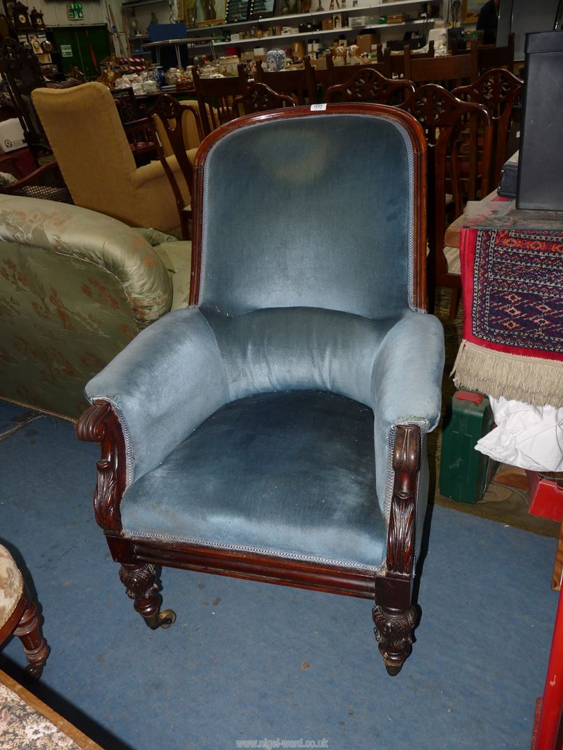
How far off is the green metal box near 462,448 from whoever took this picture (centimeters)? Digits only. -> 195.4
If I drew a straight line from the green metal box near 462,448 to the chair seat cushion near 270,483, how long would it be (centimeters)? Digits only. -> 62.4
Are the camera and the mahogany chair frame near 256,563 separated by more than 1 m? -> yes
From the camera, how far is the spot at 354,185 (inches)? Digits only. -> 68.1
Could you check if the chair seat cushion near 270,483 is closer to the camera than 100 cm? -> no
